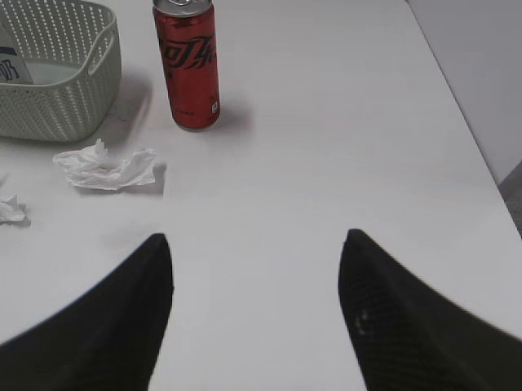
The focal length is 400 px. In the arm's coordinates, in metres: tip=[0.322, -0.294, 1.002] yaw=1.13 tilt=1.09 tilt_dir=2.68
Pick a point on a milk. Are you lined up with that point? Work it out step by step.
Milk: at (10, 64)
Going straight down, the gripper lands: below the picture
Error right in the picture: about -0.259 m
Error up in the picture: about 0.324 m
Picture right, in the arm's axes = (cos(yaw), sin(yaw)) = (cos(1.13), sin(1.13)) = (0.427, 0.904)
Picture up, in the arm's axes = (-sin(yaw), cos(yaw)) = (-0.904, 0.427)
Move = error right * picture right + error up * picture up = -0.259 * (0.427, 0.904) + 0.324 * (-0.904, 0.427) = (-0.403, -0.096) m
Target = tip + move = (0.322, -0.294) + (-0.403, -0.096) = (-0.081, -0.390) m
Distance to move = sqrt((-0.403)^2 + (-0.096)^2) = 0.414 m
Lined up (within 0.02 m)? 0.414 >= 0.02, so no
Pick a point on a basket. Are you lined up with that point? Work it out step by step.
Basket: at (57, 98)
Going straight down, the gripper lands: below the picture
Error right in the picture: about -0.181 m
Error up in the picture: about 0.251 m
Picture right, in the arm's axes = (cos(yaw), sin(yaw)) = (cos(1.13), sin(1.13)) = (0.427, 0.904)
Picture up, in the arm's axes = (-sin(yaw), cos(yaw)) = (-0.904, 0.427)
Move = error right * picture right + error up * picture up = -0.181 * (0.427, 0.904) + 0.251 * (-0.904, 0.427) = (-0.304, -0.056) m
Target = tip + move = (0.322, -0.294) + (-0.304, -0.056) = (0.018, -0.350) m
Distance to move = sqrt((-0.304)^2 + (-0.056)^2) = 0.309 m
Lined up (within 0.02 m)? 0.309 >= 0.02, so no
